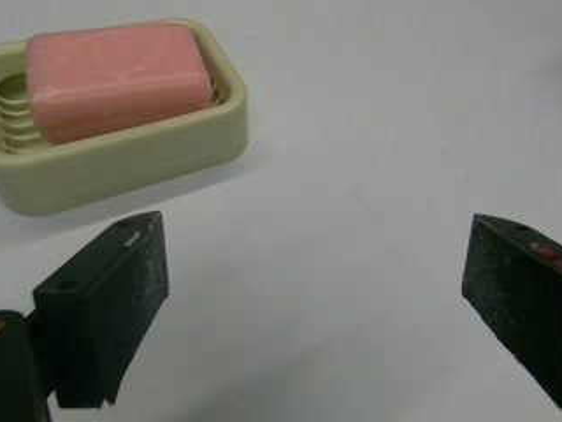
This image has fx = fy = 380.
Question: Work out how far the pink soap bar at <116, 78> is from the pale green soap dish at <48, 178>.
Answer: 0.051 m or so.

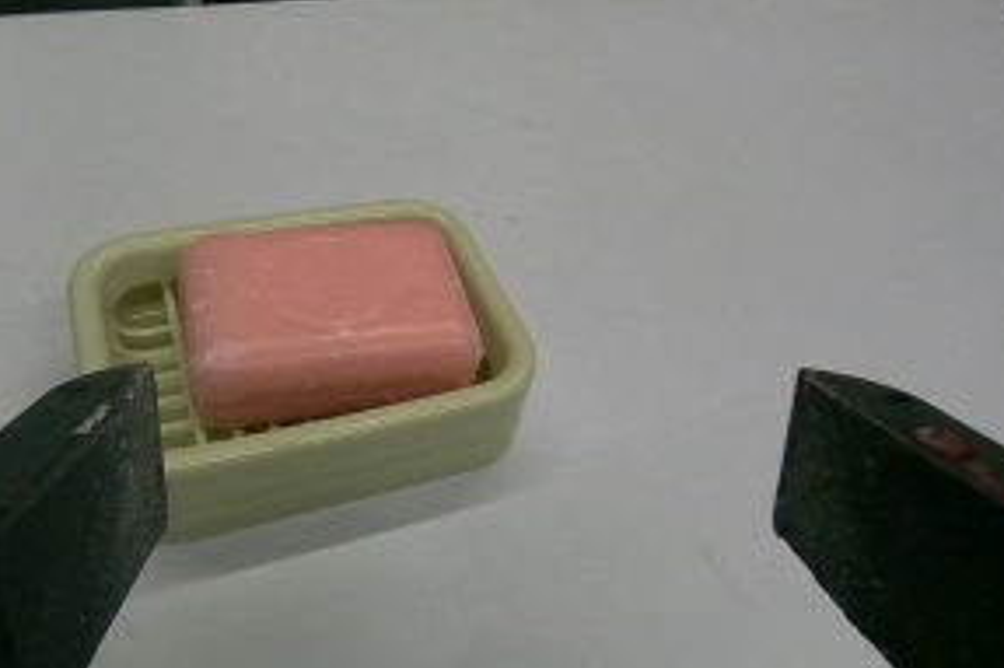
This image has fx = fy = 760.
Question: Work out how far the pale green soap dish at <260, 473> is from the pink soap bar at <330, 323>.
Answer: 0.042 m or so.

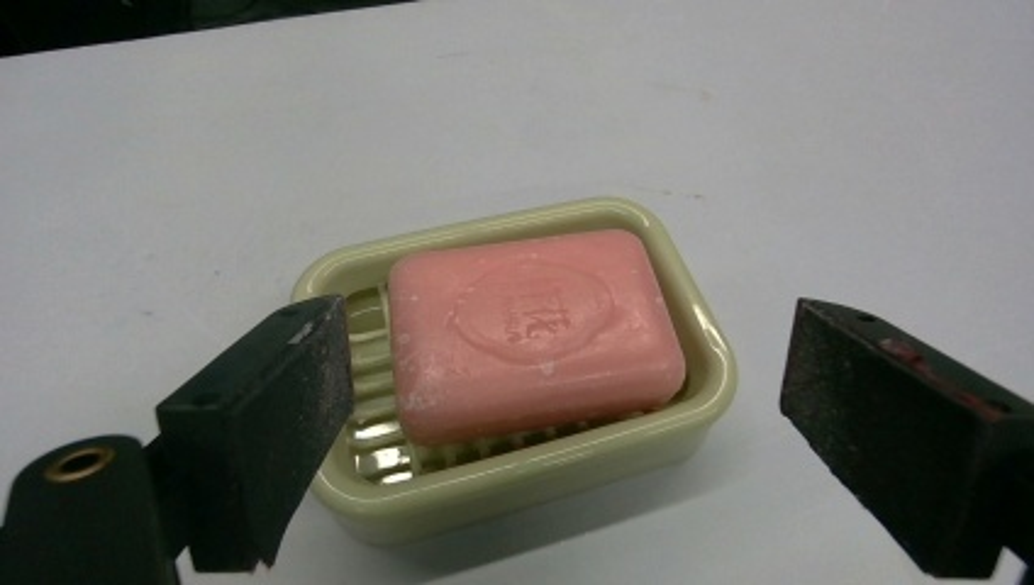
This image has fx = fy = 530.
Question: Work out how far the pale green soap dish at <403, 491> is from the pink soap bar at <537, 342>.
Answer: 0.050 m or so.

